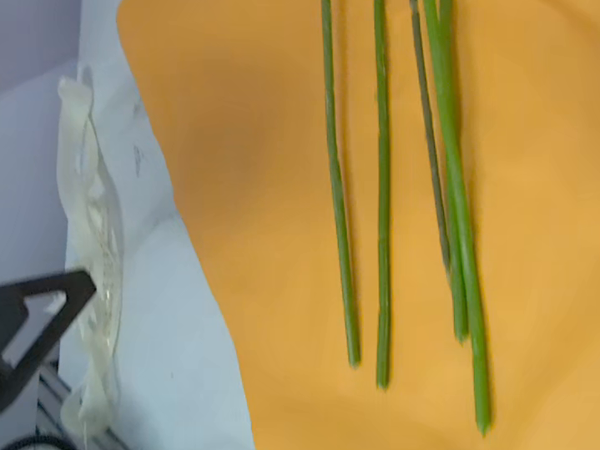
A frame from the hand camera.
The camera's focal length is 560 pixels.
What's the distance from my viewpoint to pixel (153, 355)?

approx. 50.2cm

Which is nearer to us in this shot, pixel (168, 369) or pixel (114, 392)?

pixel (168, 369)

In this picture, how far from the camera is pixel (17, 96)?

approx. 66.8cm

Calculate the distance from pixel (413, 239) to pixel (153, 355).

approx. 30.5cm

